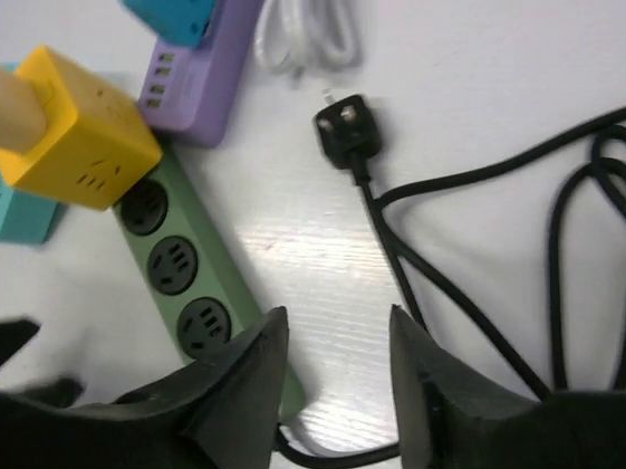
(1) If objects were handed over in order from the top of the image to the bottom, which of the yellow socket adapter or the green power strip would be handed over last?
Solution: The green power strip.
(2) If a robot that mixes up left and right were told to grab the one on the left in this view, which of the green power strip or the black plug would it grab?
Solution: The black plug.
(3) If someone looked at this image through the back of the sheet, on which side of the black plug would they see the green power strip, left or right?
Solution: Right.
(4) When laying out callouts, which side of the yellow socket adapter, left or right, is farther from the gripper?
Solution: Left.
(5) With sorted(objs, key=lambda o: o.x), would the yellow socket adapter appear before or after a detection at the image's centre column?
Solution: Before.
